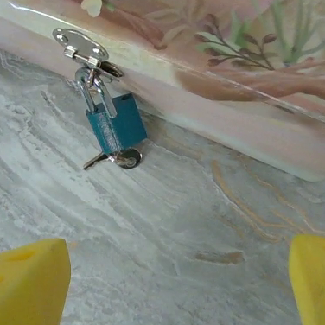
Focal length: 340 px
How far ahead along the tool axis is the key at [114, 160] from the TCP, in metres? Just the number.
0.091

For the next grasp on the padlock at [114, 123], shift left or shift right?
left

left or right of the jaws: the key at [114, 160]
left

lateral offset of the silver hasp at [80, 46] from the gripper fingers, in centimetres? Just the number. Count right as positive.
-3.6

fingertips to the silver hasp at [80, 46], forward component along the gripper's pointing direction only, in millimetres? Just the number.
57

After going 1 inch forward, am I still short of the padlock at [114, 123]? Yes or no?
yes

